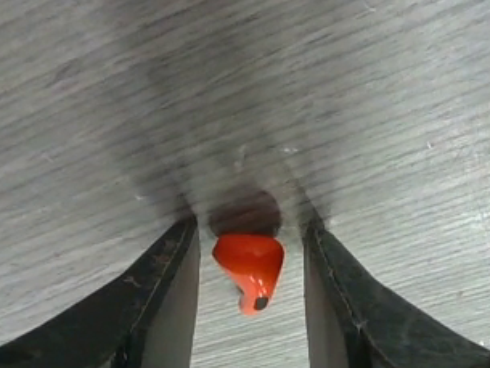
Let's figure out how wide the small orange-red plastic earbud at (251, 261) is. Use centimetres.
1.3 centimetres
Give me the depth of the small orange-red plastic earbud at (251, 261).
A: 37.7 centimetres
B: 23.3 centimetres
C: 14.4 centimetres
D: 61.0 centimetres
C
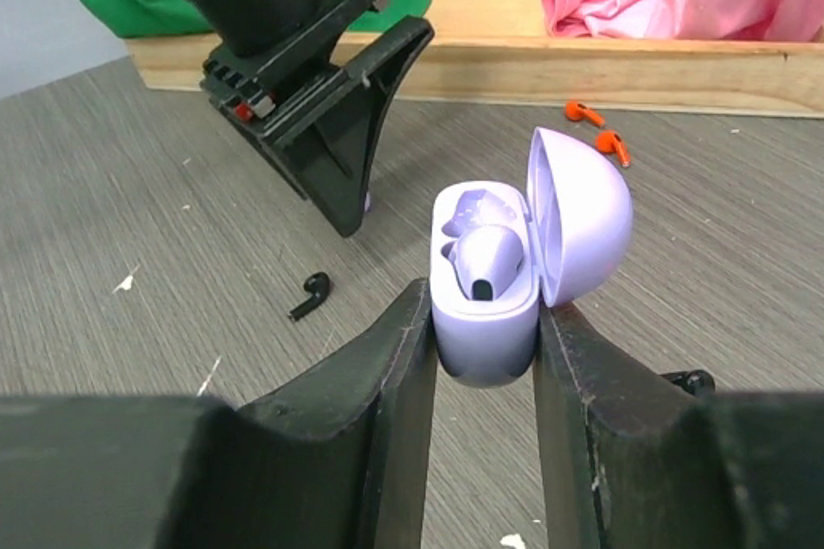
Give me the depth of the wooden tray at (493, 53).
A: 46.4 centimetres
B: 77.1 centimetres
A
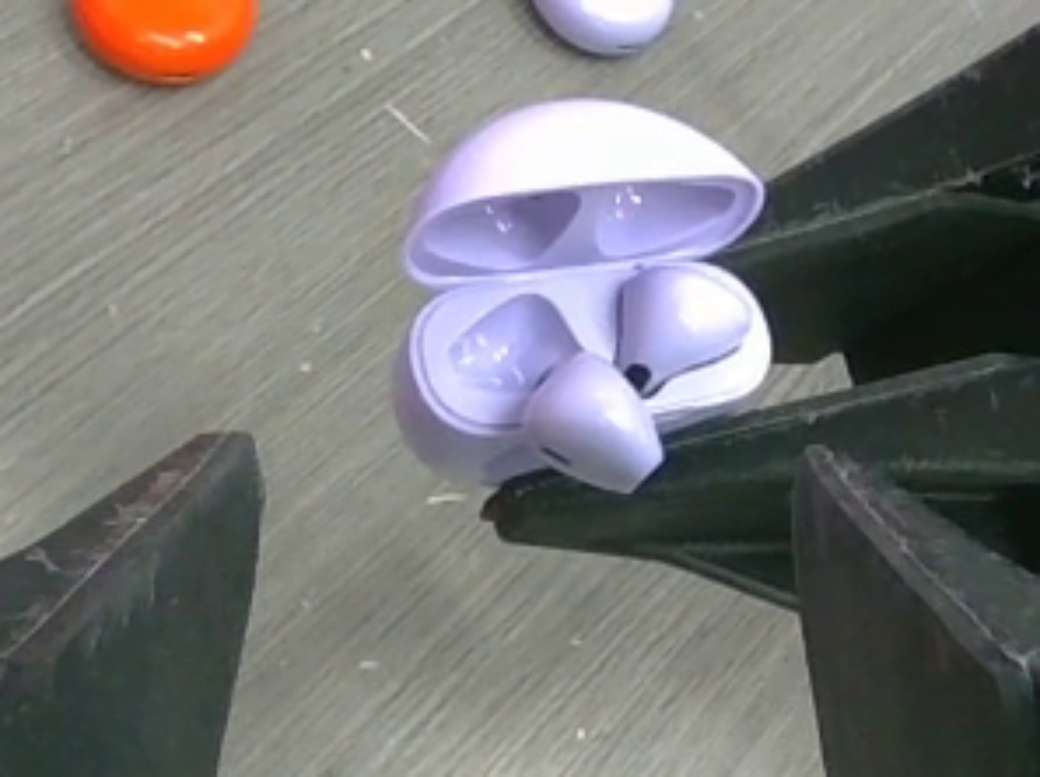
Give me the depth of the lid at (576, 183).
A: 28.1 centimetres
B: 16.0 centimetres
B
